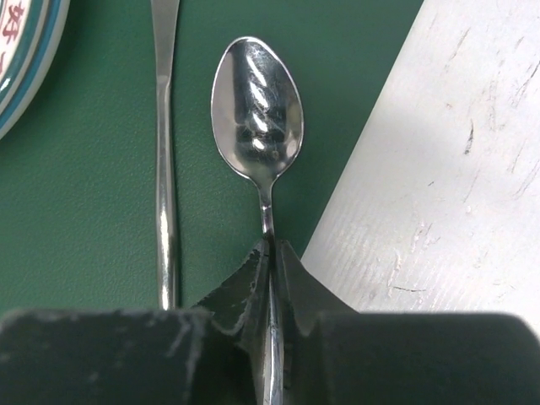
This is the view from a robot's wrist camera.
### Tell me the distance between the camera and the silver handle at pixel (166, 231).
From the lens, the silver handle at pixel (166, 231) is about 6.1 inches away.

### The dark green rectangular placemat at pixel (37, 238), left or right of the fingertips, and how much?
The left/right gap between the gripper fingers and the dark green rectangular placemat at pixel (37, 238) measures 4.1 inches to the left.

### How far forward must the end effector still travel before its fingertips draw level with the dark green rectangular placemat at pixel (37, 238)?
For the fingertips to be even with the dark green rectangular placemat at pixel (37, 238), the arm must advance 0.3 inches.

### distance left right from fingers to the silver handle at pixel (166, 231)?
I need to move sideways to line up with the silver handle at pixel (166, 231), and the move is 1.8 inches to the left.

